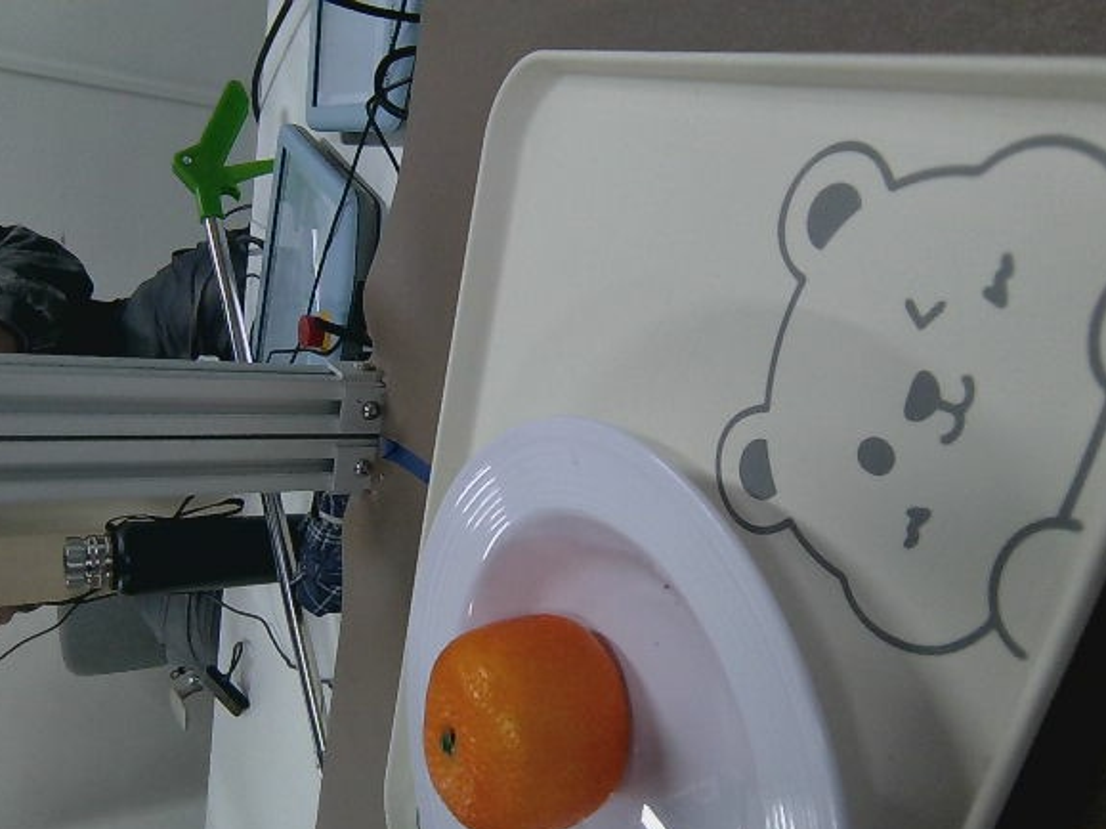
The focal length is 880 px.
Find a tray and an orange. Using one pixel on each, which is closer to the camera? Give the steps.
Tray: pixel (849, 281), depth ≈ 22.0 cm
Orange: pixel (526, 726), depth ≈ 27.1 cm
Comparison: 22.0 < 27.1
Closer: tray
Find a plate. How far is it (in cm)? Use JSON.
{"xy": [568, 520], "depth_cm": 29.8}
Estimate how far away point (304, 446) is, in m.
0.46
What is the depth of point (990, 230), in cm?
18.9
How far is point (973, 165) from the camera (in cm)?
19.2
